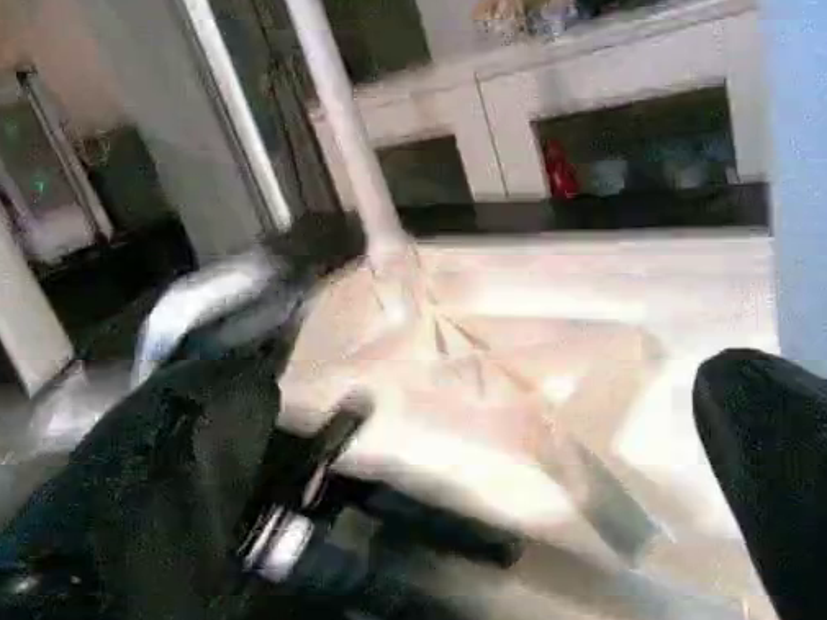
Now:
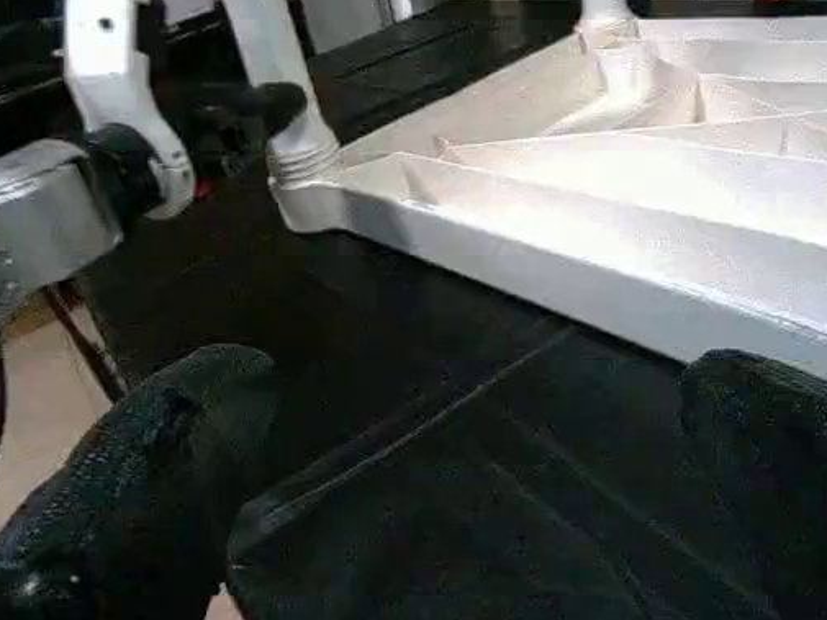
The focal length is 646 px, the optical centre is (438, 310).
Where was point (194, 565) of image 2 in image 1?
on the gripper
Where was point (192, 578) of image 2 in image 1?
on the gripper
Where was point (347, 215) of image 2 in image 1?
hidden
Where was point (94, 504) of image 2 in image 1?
on the gripper
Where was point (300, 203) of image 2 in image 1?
hidden
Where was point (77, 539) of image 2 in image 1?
on the gripper
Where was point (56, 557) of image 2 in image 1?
on the gripper
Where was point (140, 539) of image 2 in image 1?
on the gripper
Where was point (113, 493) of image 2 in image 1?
on the gripper
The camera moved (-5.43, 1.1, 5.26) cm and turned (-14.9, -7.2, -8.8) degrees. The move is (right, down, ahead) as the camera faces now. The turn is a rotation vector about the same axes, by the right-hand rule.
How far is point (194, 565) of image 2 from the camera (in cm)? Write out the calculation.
Match in image 1: it moves with the camera, so can't triangulate
Depth ≈ 7.4 cm
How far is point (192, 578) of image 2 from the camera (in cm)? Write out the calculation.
Match in image 1: it moves with the camera, so can't triangulate
Depth ≈ 7.4 cm
